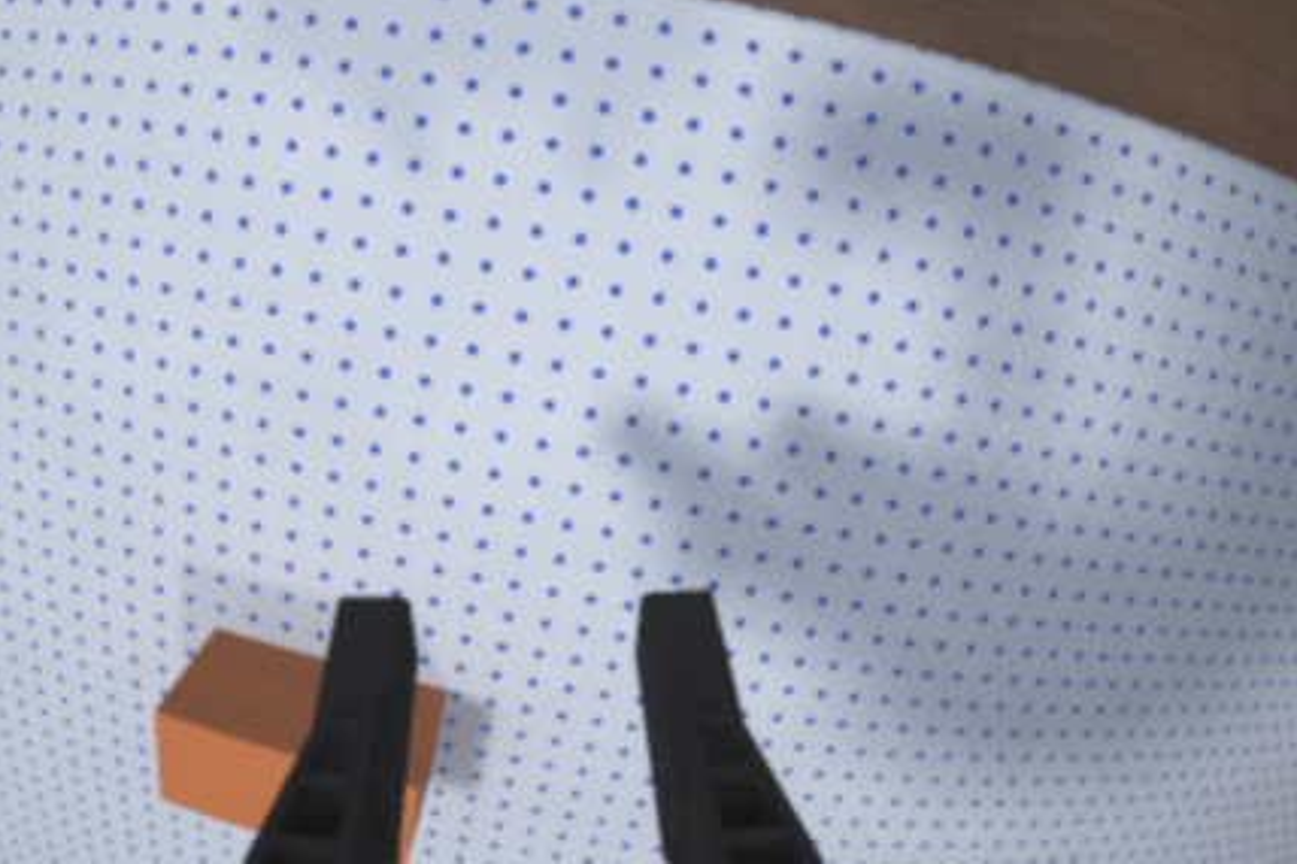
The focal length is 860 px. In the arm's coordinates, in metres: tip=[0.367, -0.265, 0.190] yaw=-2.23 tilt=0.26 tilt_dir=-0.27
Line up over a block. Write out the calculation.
Block: pixel (259, 729)
Spot straight below the gripper: (563, 397)
Offset right in the image ≈ -0.069 m
Offset up in the image ≈ -0.074 m
Image right, in the arm's axes = (cos(yaw), sin(yaw)) = (cos(-2.23), sin(-2.23)) = (-0.612, -0.790)
Image up, in the arm's axes = (-sin(yaw), cos(yaw)) = (0.790, -0.612)
Move = offset right × image right + offset up × image up = -0.069 × (-0.612, -0.790) + (-0.074) × (0.790, -0.612) = (-0.016, 0.100) m
New position = tip + move = (0.367, -0.265) + (-0.016, 0.100) = (0.351, -0.165) m
Distance to move = √((-0.016)² + 0.100²) = 0.101 m
Lined up to begin with (within 0.02 m)? 0.101 ≥ 0.02, so no
